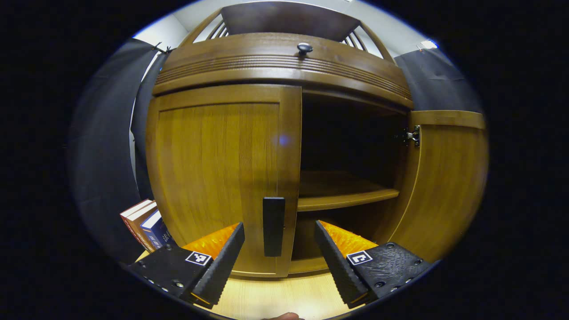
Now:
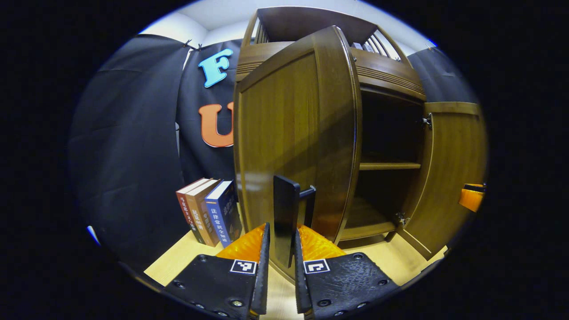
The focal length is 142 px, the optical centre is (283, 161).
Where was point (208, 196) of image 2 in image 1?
[143, 223]
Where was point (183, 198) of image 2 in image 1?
[126, 221]
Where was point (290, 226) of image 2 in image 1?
on the gripper
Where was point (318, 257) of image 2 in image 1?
on the gripper
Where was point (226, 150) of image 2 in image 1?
hidden
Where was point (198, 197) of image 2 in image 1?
[137, 222]
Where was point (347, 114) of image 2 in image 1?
moved
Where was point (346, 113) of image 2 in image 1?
moved
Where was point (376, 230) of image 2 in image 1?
hidden
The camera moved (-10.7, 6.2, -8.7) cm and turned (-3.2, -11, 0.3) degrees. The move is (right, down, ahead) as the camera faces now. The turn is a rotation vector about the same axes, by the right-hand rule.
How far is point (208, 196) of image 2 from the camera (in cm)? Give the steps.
Same point in image 1: (143, 223)
Lens distortion: too large to triangulate
Depth by eye ≈ 35.6 cm
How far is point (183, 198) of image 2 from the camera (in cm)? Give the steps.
Same point in image 1: (126, 221)
Lens distortion: too large to triangulate
Depth by eye ≈ 34.6 cm
